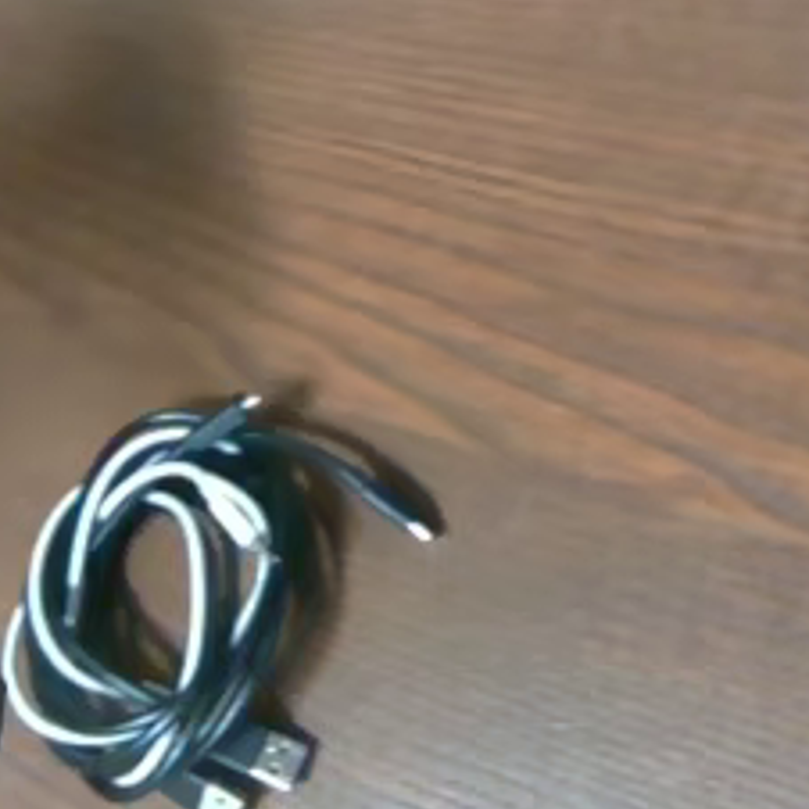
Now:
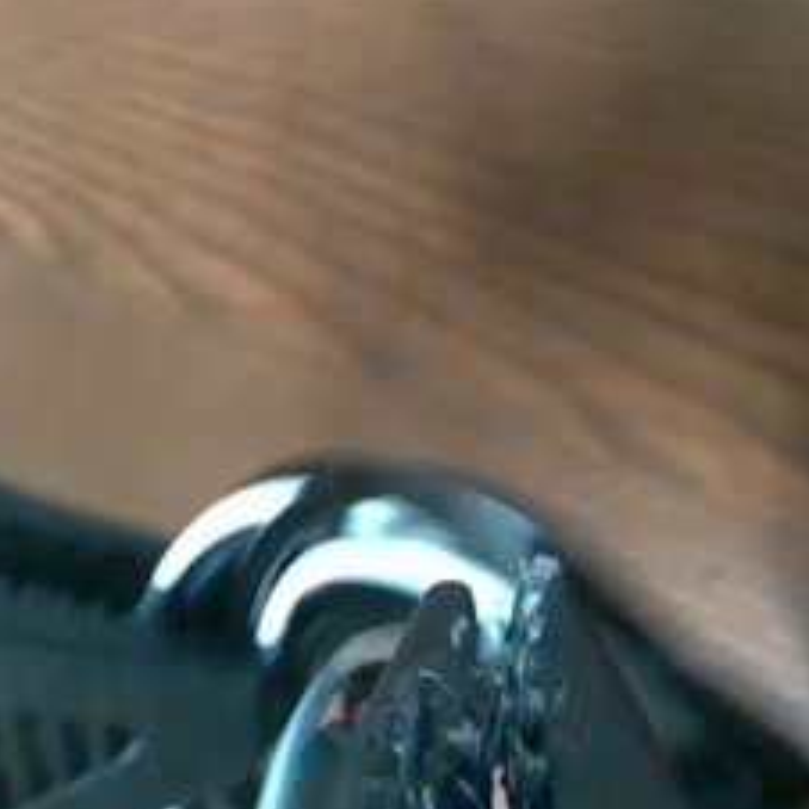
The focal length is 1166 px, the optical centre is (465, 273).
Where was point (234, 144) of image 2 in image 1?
out of view
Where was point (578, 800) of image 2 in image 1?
on the gripper
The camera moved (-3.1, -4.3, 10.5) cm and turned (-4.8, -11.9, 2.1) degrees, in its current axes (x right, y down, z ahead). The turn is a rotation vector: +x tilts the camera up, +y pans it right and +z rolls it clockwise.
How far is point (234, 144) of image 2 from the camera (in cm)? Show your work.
Match in image 1: out of view, so can't triangulate
Depth by eye ≈ 41.0 cm
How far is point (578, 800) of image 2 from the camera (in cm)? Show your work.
Match in image 1: it moves with the camera, so can't triangulate
Depth by eye ≈ 6.7 cm
